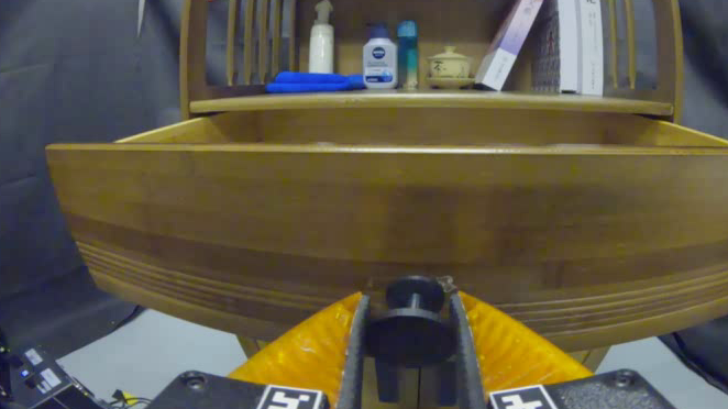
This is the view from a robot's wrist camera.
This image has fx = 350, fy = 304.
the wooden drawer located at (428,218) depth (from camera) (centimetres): 14.1
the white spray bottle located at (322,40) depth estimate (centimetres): 57.1
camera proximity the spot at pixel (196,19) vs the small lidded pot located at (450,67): spot at pixel (196,19)
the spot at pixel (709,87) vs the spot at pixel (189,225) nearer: spot at pixel (189,225)
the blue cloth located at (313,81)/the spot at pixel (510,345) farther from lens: blue cloth located at (313,81)
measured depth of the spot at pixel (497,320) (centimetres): 11.4
